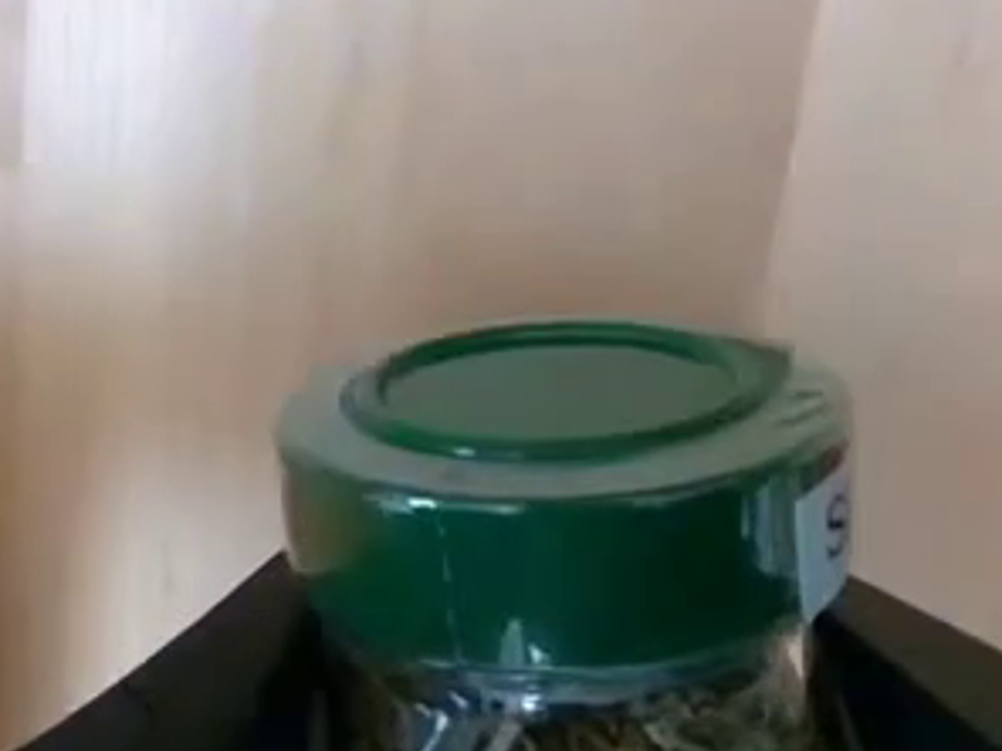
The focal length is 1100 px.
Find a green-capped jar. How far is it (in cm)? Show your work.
Position in the image: (570, 478)
Endpoints: (332, 677), (803, 665)
Span in the image = √((803 − 332)² + (677 − 665)²) = 471 px
Actual span ≈ 3.4 cm
Depth = focal length × actual span / span in the image = 1100 × 3.4 / 471 = 7.9 cm
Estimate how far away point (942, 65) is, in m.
0.142
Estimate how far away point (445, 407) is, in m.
0.085
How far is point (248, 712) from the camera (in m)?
0.076
